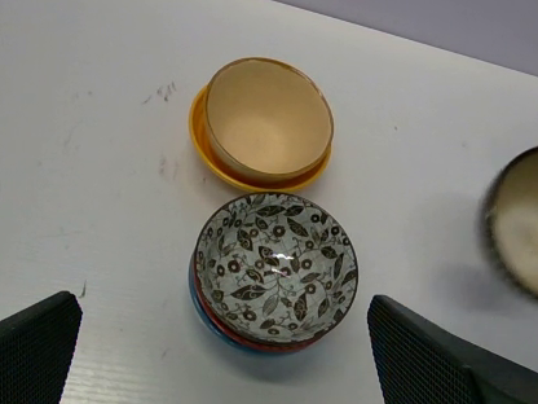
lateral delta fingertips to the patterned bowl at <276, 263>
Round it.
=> Roughly 3 cm to the right.
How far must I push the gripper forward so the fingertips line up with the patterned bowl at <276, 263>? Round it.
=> Roughly 16 cm ahead of the tips.
